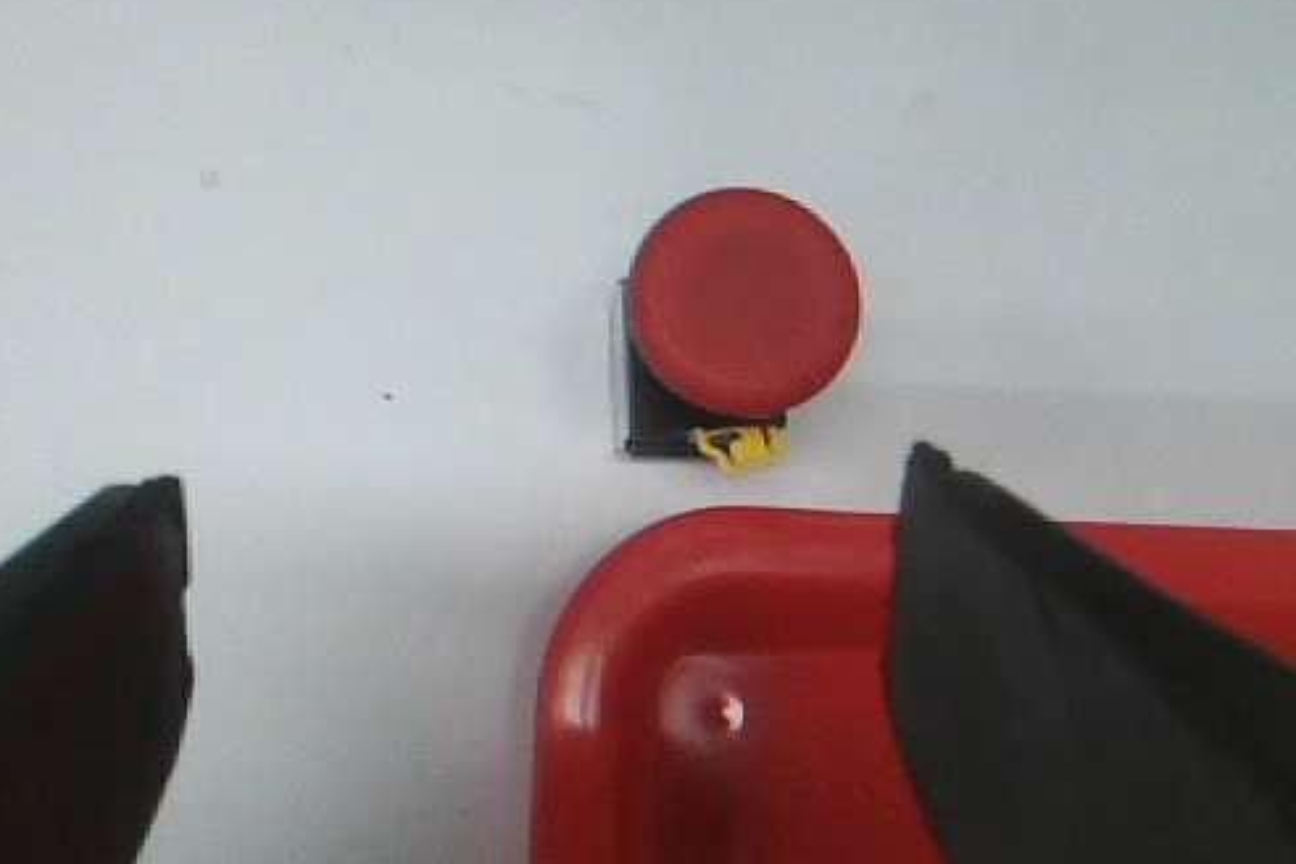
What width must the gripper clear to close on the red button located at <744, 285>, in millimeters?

38 millimeters

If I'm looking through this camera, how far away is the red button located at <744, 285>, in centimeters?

21.3 centimeters

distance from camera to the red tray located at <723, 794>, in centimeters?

25.5 centimeters

